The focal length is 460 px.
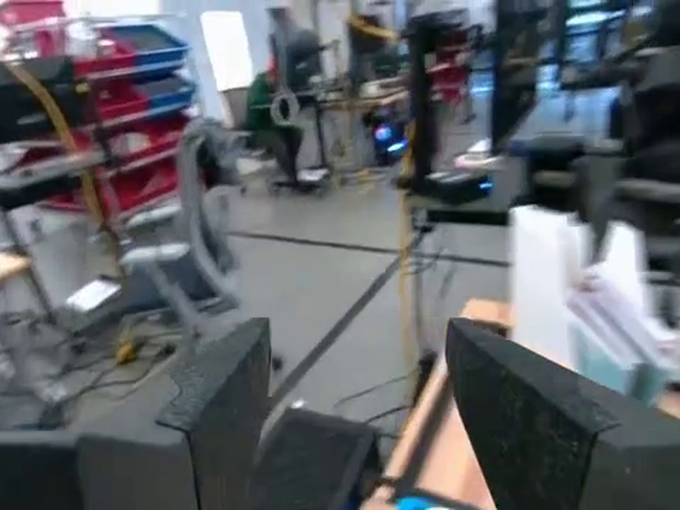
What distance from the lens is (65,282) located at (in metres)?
3.017

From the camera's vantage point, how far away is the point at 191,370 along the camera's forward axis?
75 millimetres

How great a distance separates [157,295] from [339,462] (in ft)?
3.644

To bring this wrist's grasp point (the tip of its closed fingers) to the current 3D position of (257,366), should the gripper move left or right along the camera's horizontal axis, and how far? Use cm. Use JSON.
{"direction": "left", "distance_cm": 2.1}

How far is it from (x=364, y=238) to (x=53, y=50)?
2619 mm

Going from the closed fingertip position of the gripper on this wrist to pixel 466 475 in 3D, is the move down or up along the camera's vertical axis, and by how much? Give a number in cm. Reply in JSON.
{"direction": "down", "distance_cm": 27.3}

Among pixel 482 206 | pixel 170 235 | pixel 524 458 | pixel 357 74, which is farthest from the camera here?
pixel 357 74

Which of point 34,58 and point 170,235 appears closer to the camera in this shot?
point 170,235

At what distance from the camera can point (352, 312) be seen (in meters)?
2.605

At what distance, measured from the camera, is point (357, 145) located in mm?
4750

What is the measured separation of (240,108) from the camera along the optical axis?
15.229 feet

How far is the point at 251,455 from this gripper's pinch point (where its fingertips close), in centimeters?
3.8

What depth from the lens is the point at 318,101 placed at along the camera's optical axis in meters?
4.533

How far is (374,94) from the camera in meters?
4.539

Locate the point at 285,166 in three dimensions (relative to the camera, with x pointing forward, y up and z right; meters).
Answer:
(4.690, 0.905, -0.563)

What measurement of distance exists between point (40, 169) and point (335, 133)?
3.020 m

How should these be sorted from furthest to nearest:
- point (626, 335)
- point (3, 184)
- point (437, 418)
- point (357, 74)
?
point (357, 74) → point (3, 184) → point (437, 418) → point (626, 335)

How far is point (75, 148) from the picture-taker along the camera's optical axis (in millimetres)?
2387

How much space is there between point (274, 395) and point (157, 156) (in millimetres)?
2573

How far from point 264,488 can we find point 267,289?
80.91 inches

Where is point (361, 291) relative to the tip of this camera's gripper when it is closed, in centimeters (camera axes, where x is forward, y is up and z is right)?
(268.8, -19.9, 12.4)

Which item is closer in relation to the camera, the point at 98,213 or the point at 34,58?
the point at 34,58

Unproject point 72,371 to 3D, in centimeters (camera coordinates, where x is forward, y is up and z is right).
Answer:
(235.4, -62.0, -141.8)

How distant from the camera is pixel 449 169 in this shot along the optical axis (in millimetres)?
1172

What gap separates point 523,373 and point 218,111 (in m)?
4.841

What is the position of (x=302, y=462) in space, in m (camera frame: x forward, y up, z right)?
(0.979, -0.447, -0.082)

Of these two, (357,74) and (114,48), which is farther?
(357,74)
